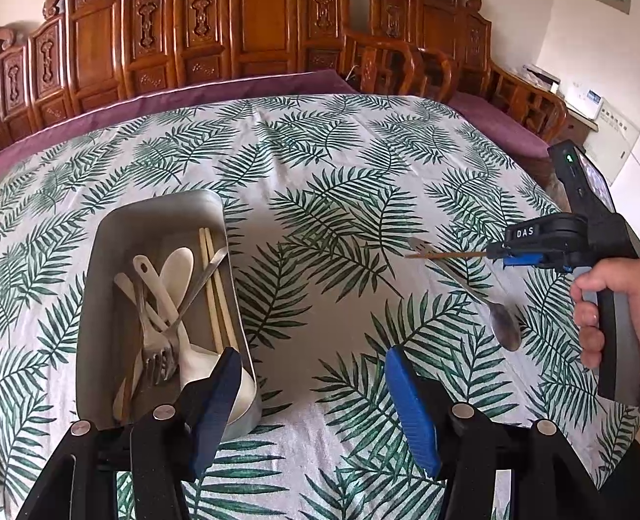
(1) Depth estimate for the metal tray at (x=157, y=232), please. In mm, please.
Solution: The metal tray at (x=157, y=232) sits about 269mm away.
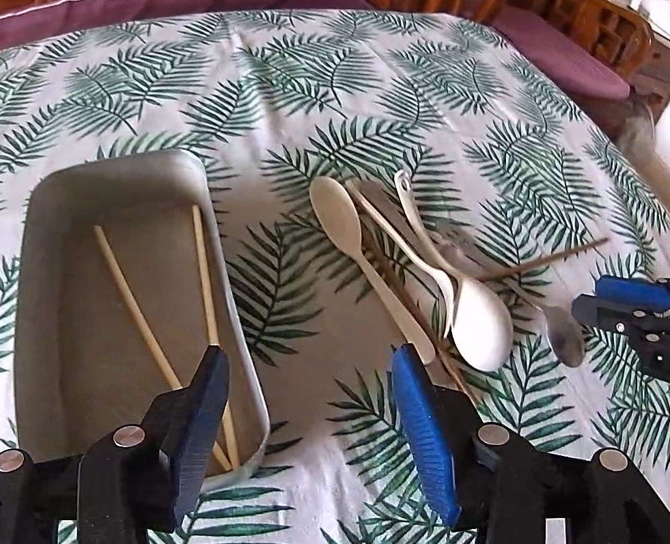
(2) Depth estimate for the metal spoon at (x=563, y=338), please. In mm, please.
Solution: The metal spoon at (x=563, y=338) sits about 283mm away.
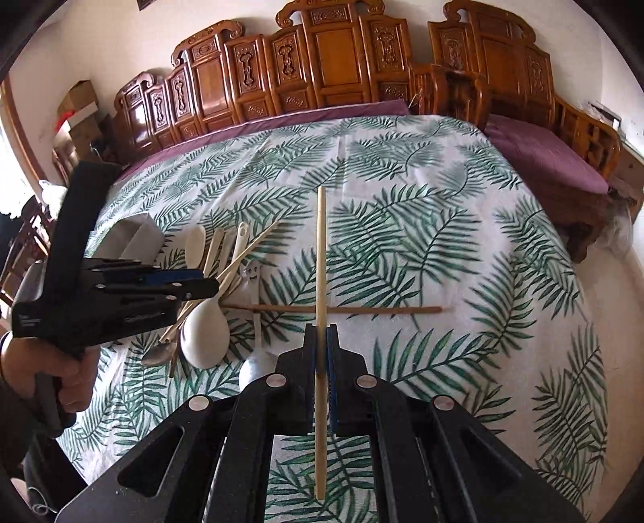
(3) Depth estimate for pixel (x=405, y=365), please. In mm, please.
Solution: Pixel (x=405, y=365) sits about 170mm away.
